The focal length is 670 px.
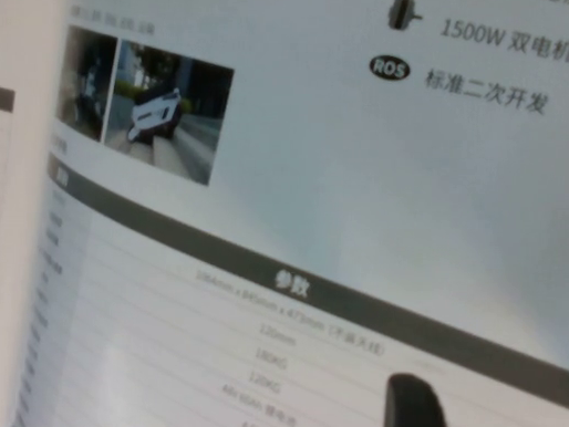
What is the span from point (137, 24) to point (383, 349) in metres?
0.110

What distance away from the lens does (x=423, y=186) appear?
5.84 inches

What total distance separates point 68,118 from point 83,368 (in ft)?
0.253

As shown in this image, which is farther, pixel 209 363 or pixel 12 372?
pixel 12 372

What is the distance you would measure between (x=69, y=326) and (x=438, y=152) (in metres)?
0.127

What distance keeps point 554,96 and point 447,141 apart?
0.072ft

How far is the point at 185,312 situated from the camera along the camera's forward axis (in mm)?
182

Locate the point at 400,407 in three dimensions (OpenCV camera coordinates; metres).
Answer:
(0.017, 0.029, 0.100)

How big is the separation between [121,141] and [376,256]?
84 millimetres

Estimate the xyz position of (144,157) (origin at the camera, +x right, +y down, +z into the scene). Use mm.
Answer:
(-39, -16, 188)

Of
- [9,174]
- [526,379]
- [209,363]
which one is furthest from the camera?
[9,174]

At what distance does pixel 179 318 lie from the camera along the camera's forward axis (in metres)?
0.183

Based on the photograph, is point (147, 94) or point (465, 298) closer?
point (465, 298)

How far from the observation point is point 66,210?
0.208 metres

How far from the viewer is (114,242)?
19.5 centimetres

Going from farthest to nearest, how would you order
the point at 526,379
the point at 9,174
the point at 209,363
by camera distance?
the point at 9,174 → the point at 209,363 → the point at 526,379

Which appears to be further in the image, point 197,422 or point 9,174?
point 9,174

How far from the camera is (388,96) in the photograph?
0.151 metres

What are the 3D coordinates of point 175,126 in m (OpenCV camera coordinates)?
(-0.029, -0.023, 0.181)

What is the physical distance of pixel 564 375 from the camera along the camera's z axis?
5.42 inches

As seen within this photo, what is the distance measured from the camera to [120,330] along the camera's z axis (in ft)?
0.639

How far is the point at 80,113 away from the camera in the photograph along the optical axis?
0.203 meters

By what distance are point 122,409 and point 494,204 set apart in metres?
0.122
